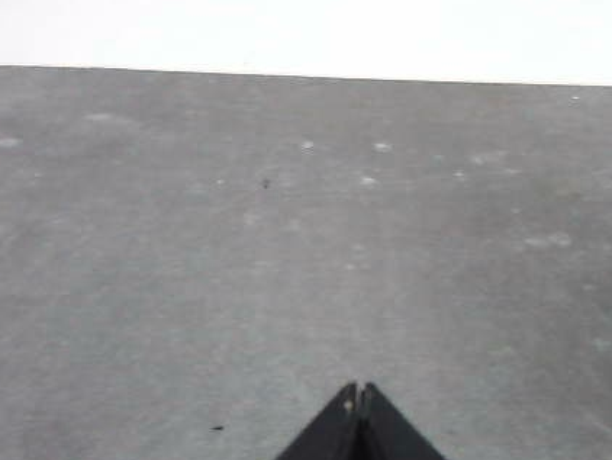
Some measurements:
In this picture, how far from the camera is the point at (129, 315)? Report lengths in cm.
34.6 cm or so.
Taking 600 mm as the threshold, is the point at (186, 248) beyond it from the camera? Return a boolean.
false
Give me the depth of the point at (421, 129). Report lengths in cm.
59.8 cm, roughly.
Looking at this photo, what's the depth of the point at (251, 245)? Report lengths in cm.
It's roughly 41.1 cm from the lens.
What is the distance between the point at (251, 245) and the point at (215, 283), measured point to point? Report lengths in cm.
The distance is about 4.6 cm.
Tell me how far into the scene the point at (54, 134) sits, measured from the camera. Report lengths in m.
It's roughly 0.563 m from the lens.
